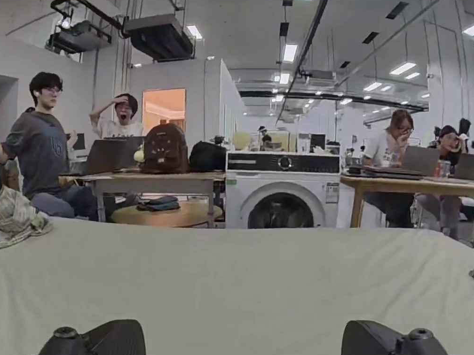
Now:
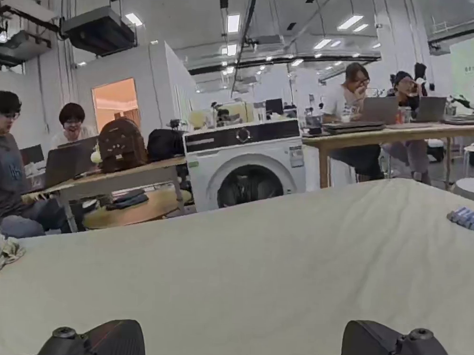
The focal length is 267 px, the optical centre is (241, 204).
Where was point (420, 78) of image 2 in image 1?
[464, 134]
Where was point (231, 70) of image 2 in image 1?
[280, 99]
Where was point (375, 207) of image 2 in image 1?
[402, 253]
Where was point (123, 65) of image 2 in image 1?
[177, 75]
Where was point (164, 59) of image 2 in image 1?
[217, 76]
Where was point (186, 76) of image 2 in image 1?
[236, 97]
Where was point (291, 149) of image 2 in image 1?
[328, 185]
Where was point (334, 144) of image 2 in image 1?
[370, 186]
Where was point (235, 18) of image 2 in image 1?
[292, 48]
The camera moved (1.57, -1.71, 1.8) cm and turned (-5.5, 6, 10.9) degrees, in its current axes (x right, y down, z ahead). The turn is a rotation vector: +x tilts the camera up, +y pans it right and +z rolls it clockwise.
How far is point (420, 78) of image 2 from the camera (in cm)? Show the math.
Match in image 1: (464, 134)
Lens distortion: too large to triangulate
Estimated depth: about 317.2 cm
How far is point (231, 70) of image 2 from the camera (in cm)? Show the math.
Match in image 1: (280, 99)
Lens distortion: too large to triangulate
Estimated depth: about 721.0 cm
